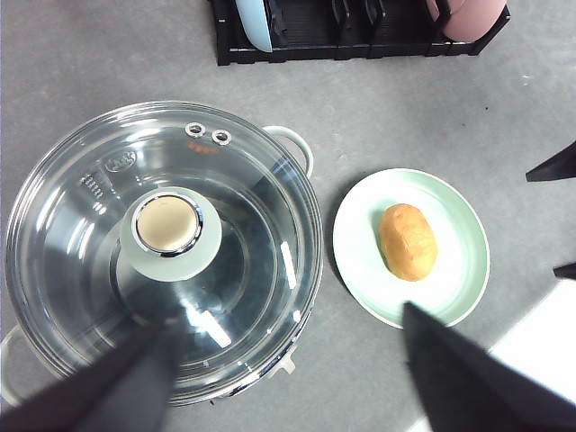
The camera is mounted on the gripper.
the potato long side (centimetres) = 9.2
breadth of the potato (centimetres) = 6.3
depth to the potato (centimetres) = 47.0
